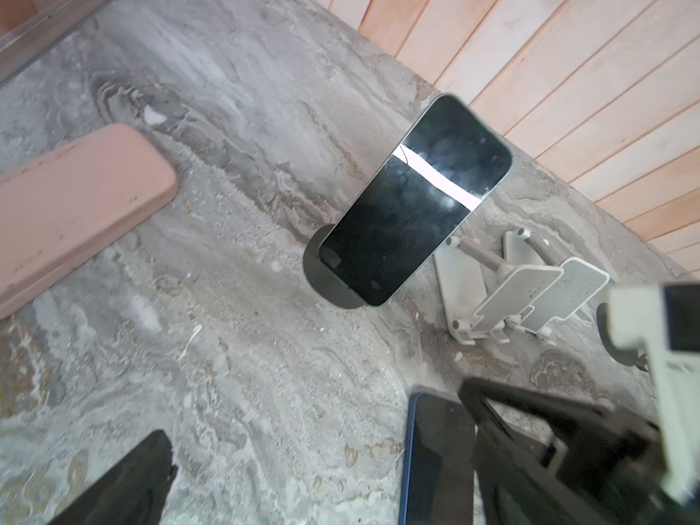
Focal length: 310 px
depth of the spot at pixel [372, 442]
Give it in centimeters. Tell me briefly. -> From the lens, the spot at pixel [372, 442] is about 27.2 cm away.
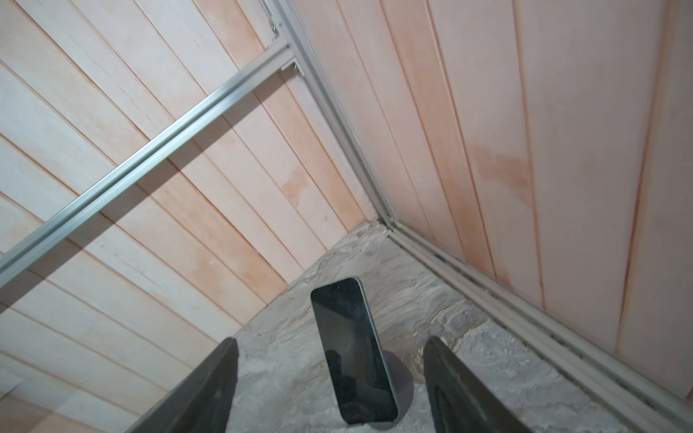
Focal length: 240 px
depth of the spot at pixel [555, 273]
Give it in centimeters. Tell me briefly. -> From the lens, the spot at pixel [555, 273] is about 27.0 cm away.
